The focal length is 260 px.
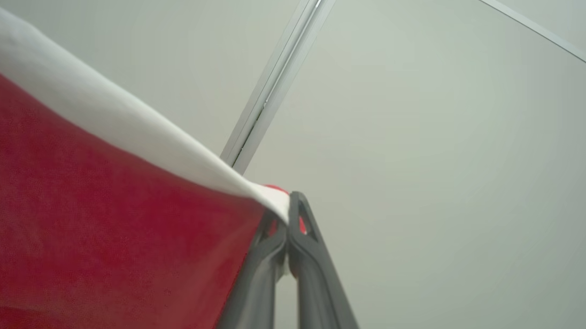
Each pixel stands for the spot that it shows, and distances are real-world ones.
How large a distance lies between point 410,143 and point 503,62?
10.85 inches

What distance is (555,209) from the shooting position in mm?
609

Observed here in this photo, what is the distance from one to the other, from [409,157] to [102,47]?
785 millimetres

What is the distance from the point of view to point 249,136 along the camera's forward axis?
2.089 ft

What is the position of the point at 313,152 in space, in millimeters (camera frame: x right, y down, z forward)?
(49, -29, 629)

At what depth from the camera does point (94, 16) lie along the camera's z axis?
0.626 meters

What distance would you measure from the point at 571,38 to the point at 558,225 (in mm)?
431

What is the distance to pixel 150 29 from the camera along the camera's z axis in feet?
2.058

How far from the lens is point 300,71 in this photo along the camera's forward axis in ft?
2.054

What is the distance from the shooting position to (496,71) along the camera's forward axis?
61.0 centimetres

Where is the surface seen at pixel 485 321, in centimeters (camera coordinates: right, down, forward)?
(46.1, 37.5, 61.3)

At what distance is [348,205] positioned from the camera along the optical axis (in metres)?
0.627

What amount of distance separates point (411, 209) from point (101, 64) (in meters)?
0.823

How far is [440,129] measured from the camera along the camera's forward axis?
0.619 meters

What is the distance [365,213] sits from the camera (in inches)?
24.62

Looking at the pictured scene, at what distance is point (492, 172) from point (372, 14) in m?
0.458

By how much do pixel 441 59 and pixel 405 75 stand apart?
0.288ft

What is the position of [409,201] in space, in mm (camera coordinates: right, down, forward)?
(272, 87, 622)
